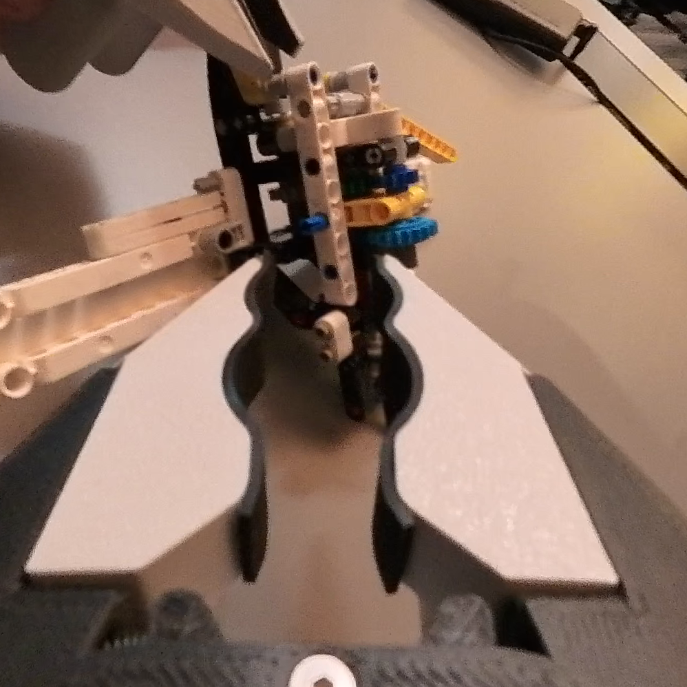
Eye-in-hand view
Work out how far the spot at pixel x=554, y=10 is from the camera's viewpoint. 42.7 centimeters
Work out how far the spot at pixel x=68, y=509 is from the camera's viewpoint. 7.1 centimeters
Work out how far the blue gear at x=406, y=231 is from the camera's viewpoint. 16.3 centimeters
Work out how far the spot at pixel x=643, y=440 is from the camera's viewpoint. 25.8 centimeters
Work out how far the spot at pixel x=149, y=60 is from the camera's viewpoint. 26.6 centimeters
